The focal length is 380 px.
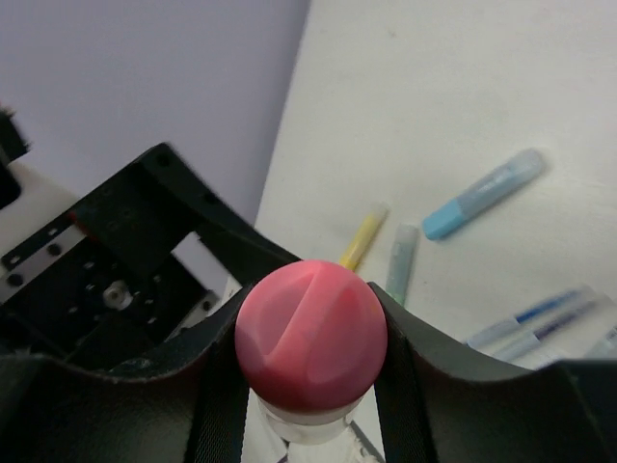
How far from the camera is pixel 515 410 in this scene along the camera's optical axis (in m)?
0.04

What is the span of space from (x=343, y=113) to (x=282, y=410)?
0.52 metres

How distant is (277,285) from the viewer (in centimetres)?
11.0

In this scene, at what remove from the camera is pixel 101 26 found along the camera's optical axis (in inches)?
24.64

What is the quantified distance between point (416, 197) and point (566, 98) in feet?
0.52

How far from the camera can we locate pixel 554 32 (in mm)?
300

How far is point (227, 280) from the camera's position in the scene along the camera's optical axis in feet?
2.83

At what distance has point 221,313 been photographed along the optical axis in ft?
0.36

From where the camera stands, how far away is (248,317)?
106 millimetres

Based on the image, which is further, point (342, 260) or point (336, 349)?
point (342, 260)

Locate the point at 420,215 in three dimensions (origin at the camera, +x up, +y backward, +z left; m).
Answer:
(0.023, -0.395, -0.109)

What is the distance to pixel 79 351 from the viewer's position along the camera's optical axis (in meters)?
0.17

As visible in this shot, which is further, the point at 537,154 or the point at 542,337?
the point at 537,154

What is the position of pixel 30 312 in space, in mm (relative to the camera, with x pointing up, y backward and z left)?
(-33, -168, 129)

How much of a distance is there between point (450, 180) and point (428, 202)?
32mm

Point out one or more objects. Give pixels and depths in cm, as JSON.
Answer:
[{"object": "pink cap", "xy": [310, 332], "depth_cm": 9.9}]

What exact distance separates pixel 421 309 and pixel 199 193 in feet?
0.85

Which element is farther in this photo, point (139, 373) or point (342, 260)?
point (342, 260)
